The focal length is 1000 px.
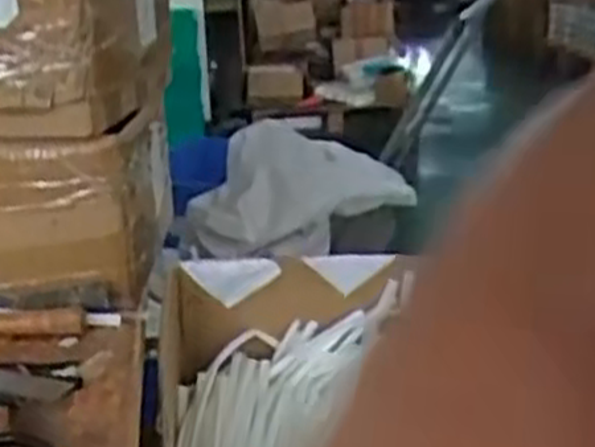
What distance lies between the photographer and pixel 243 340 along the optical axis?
111.3 centimetres

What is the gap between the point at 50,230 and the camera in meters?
1.058

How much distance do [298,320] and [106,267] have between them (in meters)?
0.220

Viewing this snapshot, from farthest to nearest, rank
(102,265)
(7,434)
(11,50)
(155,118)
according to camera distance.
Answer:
(155,118) → (102,265) → (11,50) → (7,434)

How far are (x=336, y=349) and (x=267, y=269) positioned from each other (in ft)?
0.417

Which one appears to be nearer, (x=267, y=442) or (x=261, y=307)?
(x=267, y=442)

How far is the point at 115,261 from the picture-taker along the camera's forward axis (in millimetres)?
1075

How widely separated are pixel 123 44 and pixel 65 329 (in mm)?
383

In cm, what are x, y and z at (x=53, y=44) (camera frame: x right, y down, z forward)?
(-24.3, -17.9, 99.6)

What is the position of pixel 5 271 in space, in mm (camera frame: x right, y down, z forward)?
(-320, 52, 1081)

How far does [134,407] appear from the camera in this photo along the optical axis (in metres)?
0.801

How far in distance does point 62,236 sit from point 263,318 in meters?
0.237

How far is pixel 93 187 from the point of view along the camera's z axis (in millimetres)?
1027

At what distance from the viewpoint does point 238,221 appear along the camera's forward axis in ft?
9.740

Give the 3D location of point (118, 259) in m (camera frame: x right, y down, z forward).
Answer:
(-0.193, 0.039, 1.075)

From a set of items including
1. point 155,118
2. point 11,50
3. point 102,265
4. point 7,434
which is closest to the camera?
point 7,434

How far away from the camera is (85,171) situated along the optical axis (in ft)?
3.355

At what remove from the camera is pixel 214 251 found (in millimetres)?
2785

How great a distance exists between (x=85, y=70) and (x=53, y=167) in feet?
0.352

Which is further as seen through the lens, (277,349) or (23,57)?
(277,349)

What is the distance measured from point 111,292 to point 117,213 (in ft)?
0.277

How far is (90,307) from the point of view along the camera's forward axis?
999 mm
